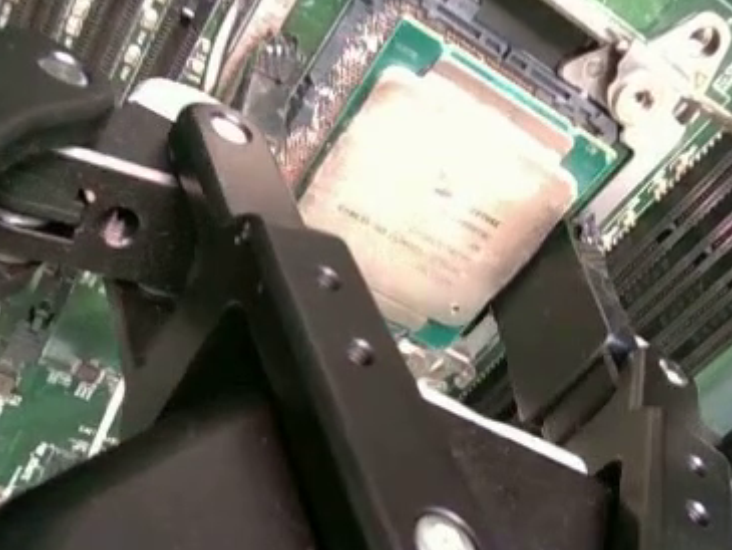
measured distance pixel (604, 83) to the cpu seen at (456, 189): 3 cm
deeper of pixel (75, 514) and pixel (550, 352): pixel (550, 352)
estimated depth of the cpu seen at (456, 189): 15 cm
